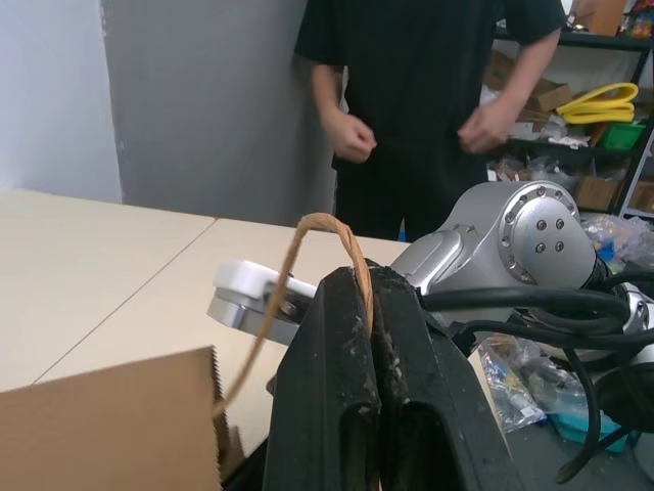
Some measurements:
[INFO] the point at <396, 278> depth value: 82 millimeters.
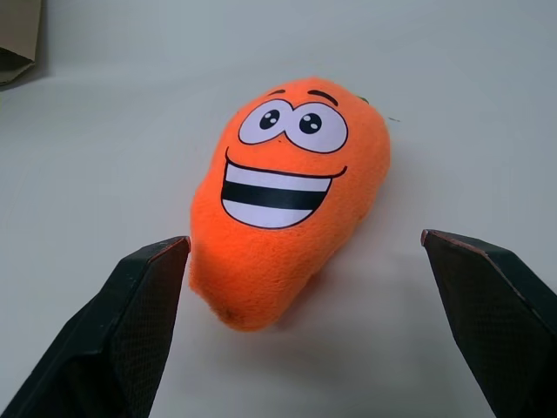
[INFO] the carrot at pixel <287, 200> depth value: 104 millimeters.
